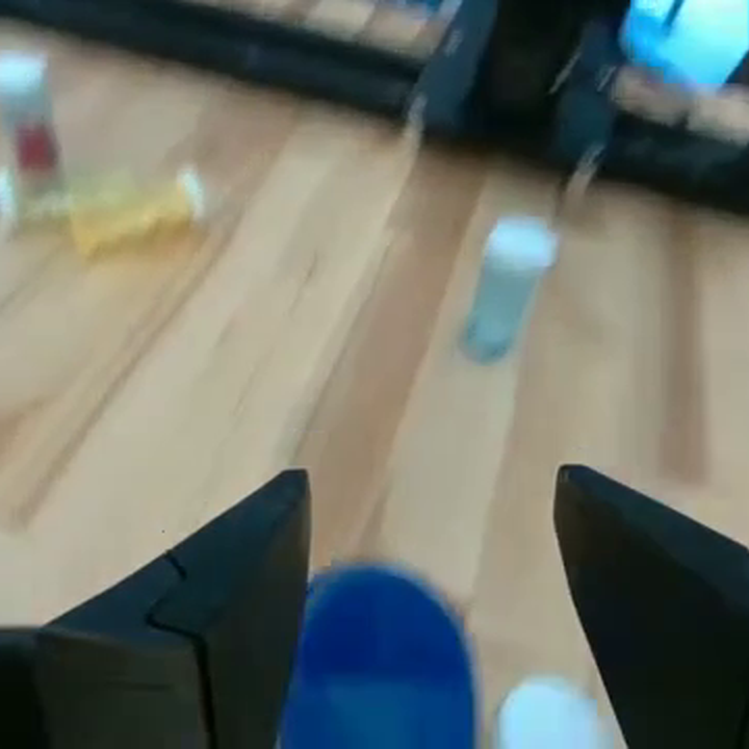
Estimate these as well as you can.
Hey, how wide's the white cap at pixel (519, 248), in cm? My estimate is 2.8 cm.
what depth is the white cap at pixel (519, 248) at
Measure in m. The camera is 0.272 m from the white cap at pixel (519, 248).
